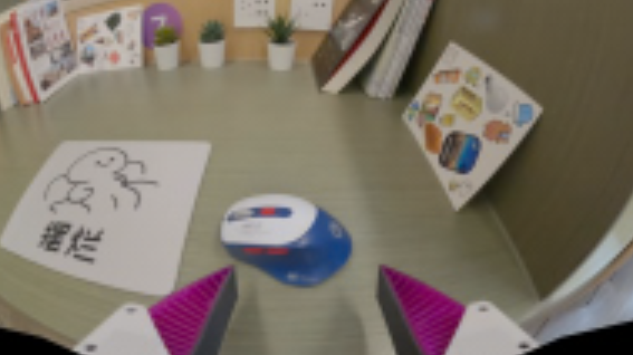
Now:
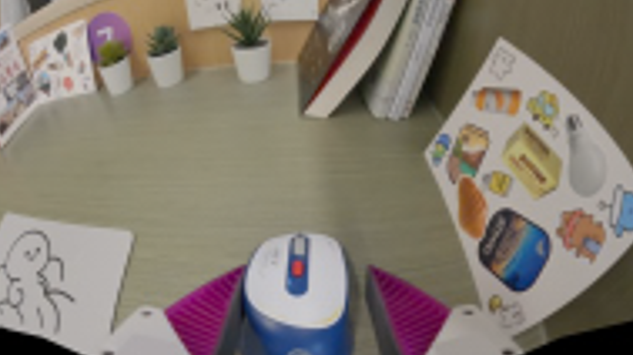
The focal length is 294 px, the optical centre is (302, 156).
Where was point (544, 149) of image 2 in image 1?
[472, 95]
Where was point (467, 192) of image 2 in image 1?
[429, 130]
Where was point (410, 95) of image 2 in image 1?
[393, 81]
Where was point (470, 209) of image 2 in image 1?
[432, 139]
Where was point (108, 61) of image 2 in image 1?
[163, 42]
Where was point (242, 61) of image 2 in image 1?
[274, 54]
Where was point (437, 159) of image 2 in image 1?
[410, 117]
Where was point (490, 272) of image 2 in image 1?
[447, 169]
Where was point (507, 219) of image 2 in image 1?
[453, 137]
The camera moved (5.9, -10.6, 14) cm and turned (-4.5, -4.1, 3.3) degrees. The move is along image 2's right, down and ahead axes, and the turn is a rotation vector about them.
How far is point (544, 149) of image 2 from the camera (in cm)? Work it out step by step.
In image 1: (472, 95)
Lens distortion: too large to triangulate
Depth ≈ 15.0 cm
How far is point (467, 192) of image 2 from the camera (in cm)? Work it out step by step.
In image 1: (429, 130)
Lens distortion: too large to triangulate
Depth ≈ 22.1 cm
